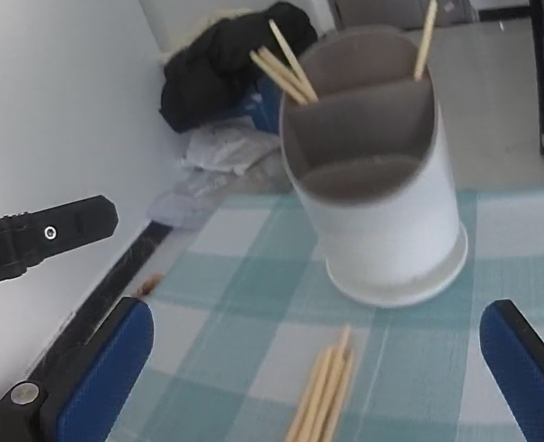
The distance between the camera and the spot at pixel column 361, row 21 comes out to 2.36 metres.
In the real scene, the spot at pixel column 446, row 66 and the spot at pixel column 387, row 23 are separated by 0.82 metres, point to point.
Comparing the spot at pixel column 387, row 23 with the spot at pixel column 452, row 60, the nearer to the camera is the spot at pixel column 452, row 60.
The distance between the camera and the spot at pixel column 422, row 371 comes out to 0.25 metres.
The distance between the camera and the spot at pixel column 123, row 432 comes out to 0.29 metres.
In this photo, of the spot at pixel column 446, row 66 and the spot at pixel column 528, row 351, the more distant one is the spot at pixel column 446, row 66.
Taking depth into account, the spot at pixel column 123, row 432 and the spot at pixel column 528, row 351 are 0.31 metres apart.
